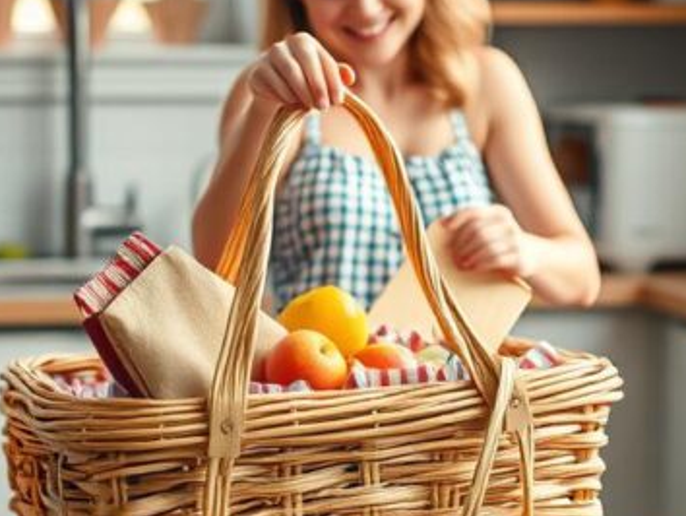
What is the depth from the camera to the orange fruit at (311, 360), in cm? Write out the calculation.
Opposite edges: (263, 365), (349, 365)
Physical size across the view ≈ 6.6 cm
Apparent size = 349 - 263 = 86 px
Focal length ≈ 2050 px
Depth = focal length · physical size / apparent size = 2050 · 6.6 / 86 = 157.3 cm
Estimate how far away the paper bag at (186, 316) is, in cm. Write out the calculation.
Opposite edges: (119, 246), (252, 369)
Physical size across the view ≈ 13.2 cm
Apparent size = √((252 - 119)² + (369 - 246)²) = 181 px
Depth = focal length · physical size / apparent size = 2050 · 13.2 / 181 = 149.5 cm
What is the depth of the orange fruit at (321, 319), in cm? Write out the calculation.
Opposite edges: (286, 304), (368, 341)
Physical size across the view ≈ 7.3 cm
Apparent size = √((368 - 286)² + (341 - 304)²) = 90 px
Depth = focal length · physical size / apparent size = 2050 · 7.3 / 90 = 166.3 cm
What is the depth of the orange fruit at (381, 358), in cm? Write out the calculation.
Opposite edges: (353, 359), (416, 358)
Physical size across the view ≈ 4.9 cm
Apparent size = √((416 - 353)² + (359 - 358)²) = 63 px
Depth = focal length · physical size / apparent size = 2050 · 4.9 / 63 = 159.4 cm
